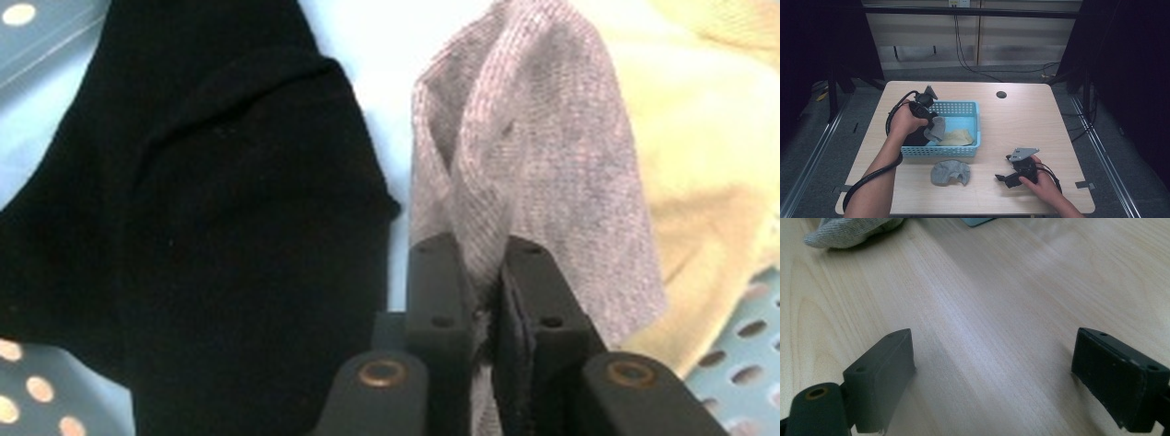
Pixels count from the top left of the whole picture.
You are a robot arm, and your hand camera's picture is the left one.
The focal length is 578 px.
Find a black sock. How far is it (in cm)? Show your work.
Pixel: (200, 218)
Edges: (91, 365), (319, 54)
Size in pixels = √((319 − 91)² + (365 − 54)²) = 386 px
Actual size ≈ 11.7 cm
Depth = focal length × actual size ÷ size in pixels = 578 × 11.7 ÷ 386 = 17.5 cm
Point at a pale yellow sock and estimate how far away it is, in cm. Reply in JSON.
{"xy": [734, 128], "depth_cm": 18.2}
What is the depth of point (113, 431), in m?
0.179
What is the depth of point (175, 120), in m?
0.165
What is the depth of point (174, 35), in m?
0.172
